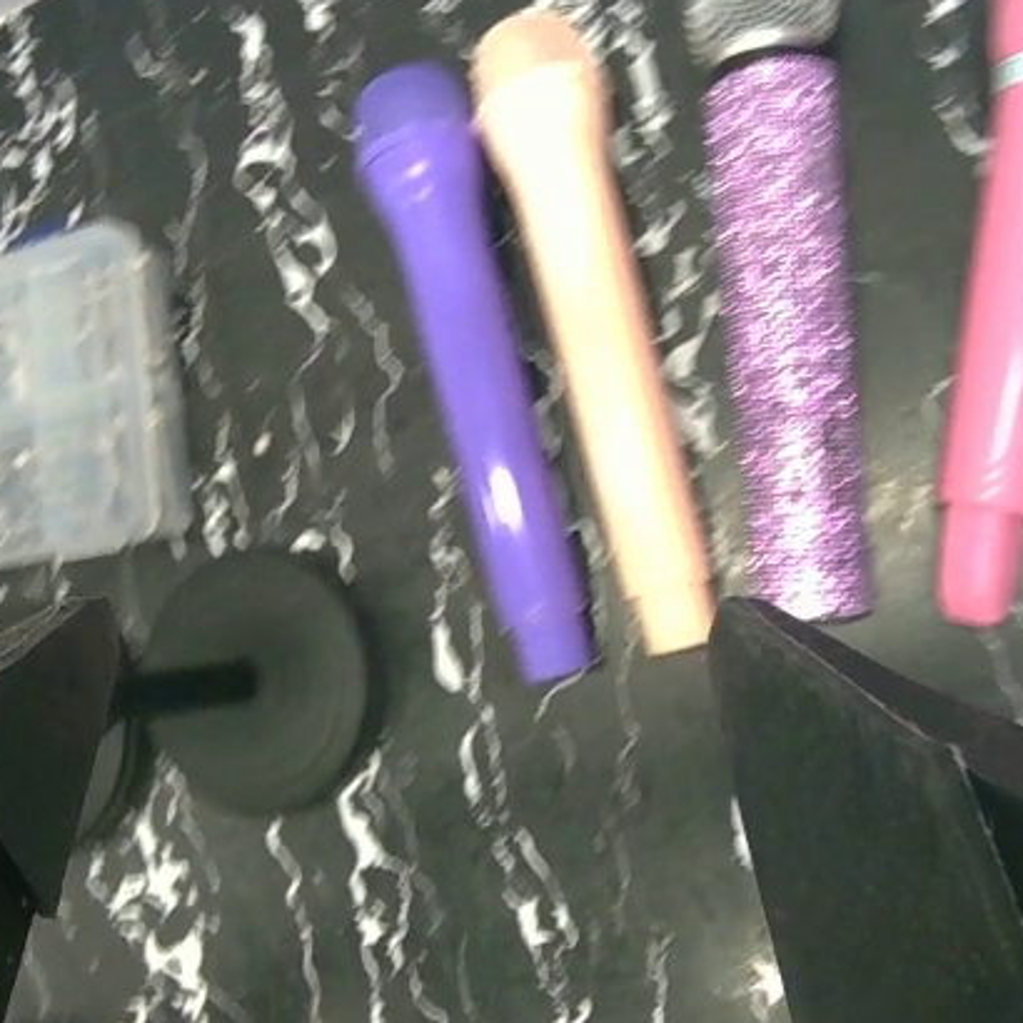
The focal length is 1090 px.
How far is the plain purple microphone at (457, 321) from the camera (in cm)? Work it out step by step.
Actual size ≈ 23.2 cm
Edges: (398, 69), (542, 683)
Size in pixels = sqrt((542 - 398)^2 + (683 - 69)^2) = 631 px
Depth = focal length * actual size / size in pixels = 1090 * 23.2 / 631 = 40.1 cm
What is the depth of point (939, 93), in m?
0.370
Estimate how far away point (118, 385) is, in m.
0.452
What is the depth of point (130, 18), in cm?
51.3
